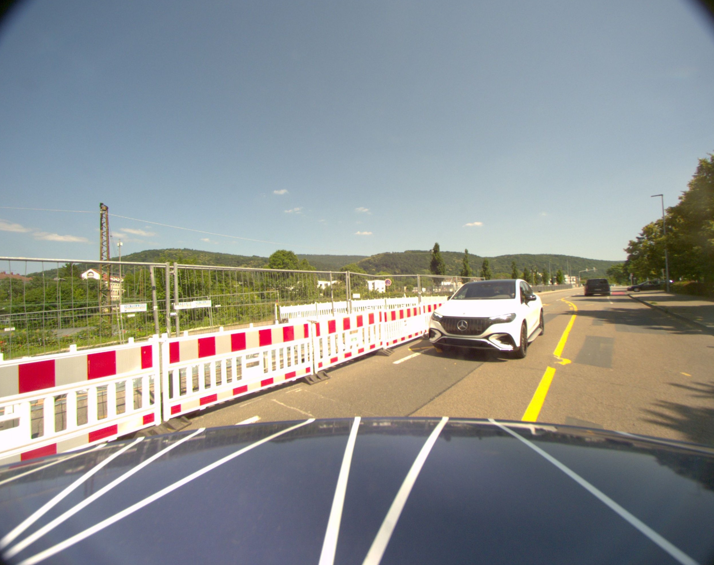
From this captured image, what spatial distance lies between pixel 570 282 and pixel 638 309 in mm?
73215

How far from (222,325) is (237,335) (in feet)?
18.3

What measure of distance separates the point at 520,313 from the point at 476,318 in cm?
92

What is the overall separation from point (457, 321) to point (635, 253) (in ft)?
181

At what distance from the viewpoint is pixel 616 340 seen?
7.05m

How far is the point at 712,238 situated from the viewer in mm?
16756

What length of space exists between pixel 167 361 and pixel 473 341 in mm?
5054

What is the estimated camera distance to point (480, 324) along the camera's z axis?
17.8 feet

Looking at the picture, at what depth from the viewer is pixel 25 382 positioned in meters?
2.24

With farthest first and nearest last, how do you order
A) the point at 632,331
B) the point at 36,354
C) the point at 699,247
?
the point at 699,247, the point at 36,354, the point at 632,331

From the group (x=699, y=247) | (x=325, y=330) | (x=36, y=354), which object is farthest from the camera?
(x=699, y=247)

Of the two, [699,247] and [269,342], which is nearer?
[269,342]

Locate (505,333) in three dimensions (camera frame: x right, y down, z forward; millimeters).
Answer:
(2909, 1003, 5027)

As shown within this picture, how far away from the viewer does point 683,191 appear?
19168mm

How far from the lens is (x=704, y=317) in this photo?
9.80 metres

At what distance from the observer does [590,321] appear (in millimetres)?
10369

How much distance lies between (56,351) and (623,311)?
1174 inches

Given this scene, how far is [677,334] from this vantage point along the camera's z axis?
25.1 feet

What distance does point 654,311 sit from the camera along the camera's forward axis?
1315cm

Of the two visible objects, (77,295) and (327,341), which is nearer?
(327,341)

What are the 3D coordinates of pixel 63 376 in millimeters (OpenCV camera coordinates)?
(-2692, 864, 2383)

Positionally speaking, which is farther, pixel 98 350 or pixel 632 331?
pixel 98 350

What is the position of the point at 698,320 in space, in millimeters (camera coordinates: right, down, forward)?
(11967, 1342, 8994)
